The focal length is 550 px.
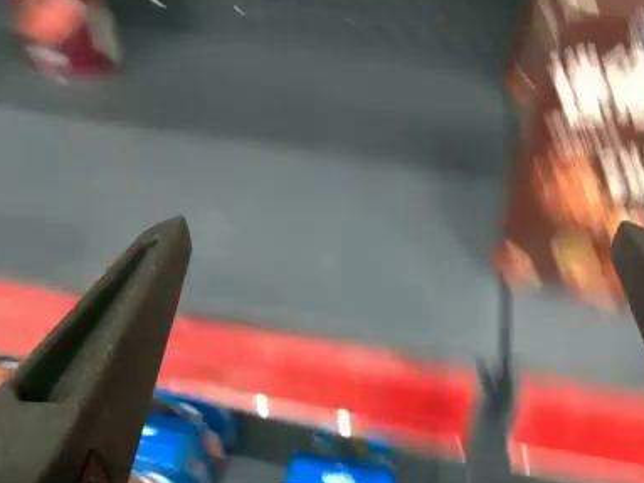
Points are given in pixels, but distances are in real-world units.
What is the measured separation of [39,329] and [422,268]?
203mm

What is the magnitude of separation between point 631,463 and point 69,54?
1.477 ft

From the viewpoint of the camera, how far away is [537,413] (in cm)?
25.0

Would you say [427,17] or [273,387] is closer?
[273,387]

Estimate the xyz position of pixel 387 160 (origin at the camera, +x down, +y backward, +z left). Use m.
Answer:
(-0.052, -0.352, -0.043)

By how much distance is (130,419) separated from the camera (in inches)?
3.68

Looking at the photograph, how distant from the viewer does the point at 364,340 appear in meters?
0.264

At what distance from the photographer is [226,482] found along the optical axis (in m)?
0.583

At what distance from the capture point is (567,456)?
0.258 meters

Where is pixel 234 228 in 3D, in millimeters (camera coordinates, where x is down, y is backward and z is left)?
(-7, -316, 49)

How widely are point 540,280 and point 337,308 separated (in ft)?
0.342

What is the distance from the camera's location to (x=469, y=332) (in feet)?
0.860

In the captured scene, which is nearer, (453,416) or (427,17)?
(453,416)

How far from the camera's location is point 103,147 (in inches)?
14.56

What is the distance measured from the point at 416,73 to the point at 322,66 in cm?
7.3

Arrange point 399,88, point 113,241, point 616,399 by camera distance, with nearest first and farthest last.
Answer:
1. point 616,399
2. point 113,241
3. point 399,88

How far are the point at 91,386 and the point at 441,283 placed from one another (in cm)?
22.2

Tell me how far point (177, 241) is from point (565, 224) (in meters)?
0.195

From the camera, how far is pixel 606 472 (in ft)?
0.837

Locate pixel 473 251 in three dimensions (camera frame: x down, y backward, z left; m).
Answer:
(0.006, -0.296, -0.083)

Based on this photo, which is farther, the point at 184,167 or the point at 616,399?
the point at 184,167

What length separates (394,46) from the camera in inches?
17.46

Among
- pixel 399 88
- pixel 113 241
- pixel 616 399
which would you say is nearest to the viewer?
pixel 616 399
